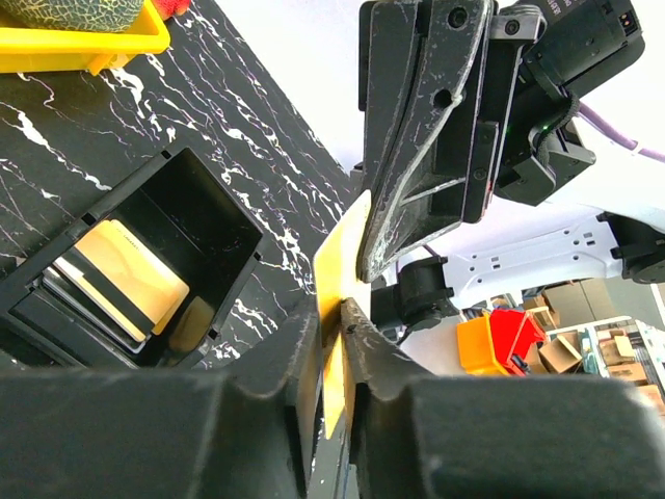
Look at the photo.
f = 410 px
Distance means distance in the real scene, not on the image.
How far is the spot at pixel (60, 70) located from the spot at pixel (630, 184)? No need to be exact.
About 49 cm.
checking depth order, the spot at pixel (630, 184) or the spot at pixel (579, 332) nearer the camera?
The spot at pixel (630, 184).
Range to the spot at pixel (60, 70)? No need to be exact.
About 35 cm.
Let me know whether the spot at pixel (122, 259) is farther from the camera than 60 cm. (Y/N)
N.
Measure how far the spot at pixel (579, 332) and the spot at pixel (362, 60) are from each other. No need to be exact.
About 412 cm.
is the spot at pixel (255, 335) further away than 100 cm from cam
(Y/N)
N.
